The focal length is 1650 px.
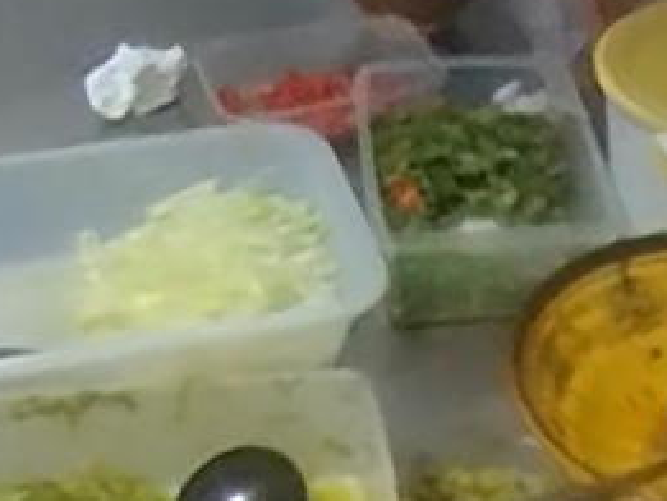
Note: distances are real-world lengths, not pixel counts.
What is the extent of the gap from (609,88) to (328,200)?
20.3cm

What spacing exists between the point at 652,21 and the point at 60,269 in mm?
433

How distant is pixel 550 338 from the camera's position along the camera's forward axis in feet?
3.068

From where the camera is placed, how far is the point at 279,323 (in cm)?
95.0

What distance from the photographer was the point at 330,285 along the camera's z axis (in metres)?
1.046

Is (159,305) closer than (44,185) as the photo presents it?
Yes

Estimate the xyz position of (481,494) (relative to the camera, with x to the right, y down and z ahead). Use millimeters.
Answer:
(82, 135, 922)

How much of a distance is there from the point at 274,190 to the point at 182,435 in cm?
26.1

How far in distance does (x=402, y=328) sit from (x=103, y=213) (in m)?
0.229

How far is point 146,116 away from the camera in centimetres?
128.5

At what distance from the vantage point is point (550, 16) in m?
1.247

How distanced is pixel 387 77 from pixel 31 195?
27.8 cm

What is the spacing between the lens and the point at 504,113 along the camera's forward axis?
1.209 m

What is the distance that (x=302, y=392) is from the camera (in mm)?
881

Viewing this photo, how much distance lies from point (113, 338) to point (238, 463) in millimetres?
132

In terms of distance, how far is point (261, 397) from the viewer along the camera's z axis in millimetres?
880

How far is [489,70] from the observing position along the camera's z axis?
1.216m

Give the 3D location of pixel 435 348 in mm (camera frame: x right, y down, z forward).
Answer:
(65, 62, 1050)

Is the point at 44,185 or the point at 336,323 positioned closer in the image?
the point at 336,323

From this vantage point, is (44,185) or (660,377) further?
(44,185)

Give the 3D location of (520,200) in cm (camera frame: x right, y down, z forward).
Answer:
(12.8, -3.4, 113.0)
